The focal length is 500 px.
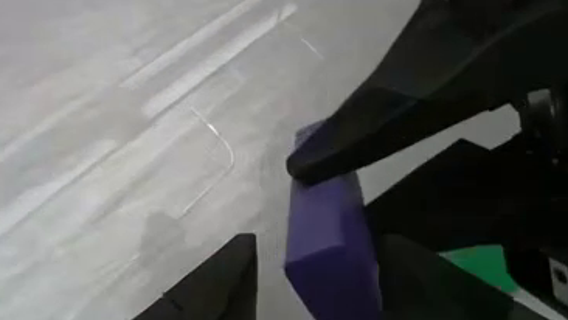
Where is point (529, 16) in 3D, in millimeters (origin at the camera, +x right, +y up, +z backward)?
(59, 34, -124)

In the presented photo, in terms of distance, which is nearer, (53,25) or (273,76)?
(53,25)

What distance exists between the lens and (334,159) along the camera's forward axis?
13.6 centimetres

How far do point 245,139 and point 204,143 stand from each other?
28mm

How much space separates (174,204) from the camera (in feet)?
0.88

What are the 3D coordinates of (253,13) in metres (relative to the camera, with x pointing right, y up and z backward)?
(-0.022, 0.102, -0.351)

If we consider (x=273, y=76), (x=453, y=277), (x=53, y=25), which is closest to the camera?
(x=453, y=277)

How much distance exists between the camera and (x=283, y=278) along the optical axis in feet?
0.92

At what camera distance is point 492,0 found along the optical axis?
0.14 metres

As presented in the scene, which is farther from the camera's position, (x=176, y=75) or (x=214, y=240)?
(x=176, y=75)

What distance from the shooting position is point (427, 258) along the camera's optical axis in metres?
0.09

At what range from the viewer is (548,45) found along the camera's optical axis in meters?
0.12

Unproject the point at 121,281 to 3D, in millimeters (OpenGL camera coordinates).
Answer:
(-79, -59, -239)

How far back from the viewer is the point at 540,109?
0.16 meters

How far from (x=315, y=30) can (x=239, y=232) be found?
0.560 feet

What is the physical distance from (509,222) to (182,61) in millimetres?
218

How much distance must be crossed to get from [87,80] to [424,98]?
20.6cm

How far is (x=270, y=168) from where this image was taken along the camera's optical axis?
30.5 centimetres

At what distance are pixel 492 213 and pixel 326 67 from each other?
0.23 metres

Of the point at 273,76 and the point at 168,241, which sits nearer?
the point at 168,241

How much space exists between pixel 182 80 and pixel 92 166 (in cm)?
8.0

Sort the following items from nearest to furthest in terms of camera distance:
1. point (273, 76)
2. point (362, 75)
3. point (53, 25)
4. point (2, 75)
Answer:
point (2, 75), point (53, 25), point (273, 76), point (362, 75)

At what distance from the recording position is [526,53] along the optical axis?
0.415 feet
